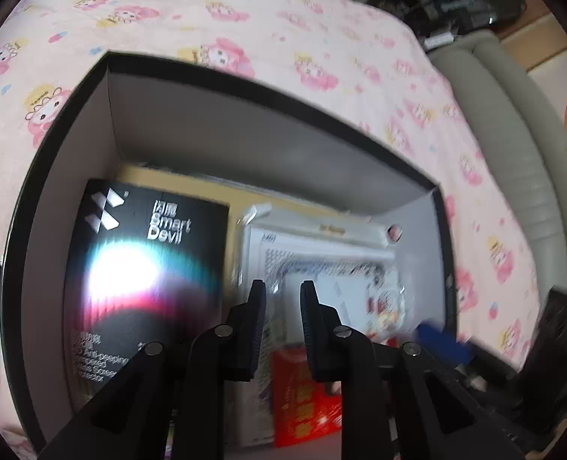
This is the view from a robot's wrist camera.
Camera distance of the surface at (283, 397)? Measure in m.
Close to 0.136 meters.

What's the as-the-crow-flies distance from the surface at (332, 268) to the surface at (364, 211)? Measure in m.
I get 0.107 meters.

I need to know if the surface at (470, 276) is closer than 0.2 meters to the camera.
no

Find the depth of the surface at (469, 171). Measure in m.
It's about 0.394 meters away.

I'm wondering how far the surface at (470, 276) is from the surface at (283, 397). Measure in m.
~0.397 meters

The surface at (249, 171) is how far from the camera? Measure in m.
0.187 meters, roughly.

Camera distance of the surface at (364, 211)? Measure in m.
That's 0.260 meters.

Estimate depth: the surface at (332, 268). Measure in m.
Maybe 0.186 meters.

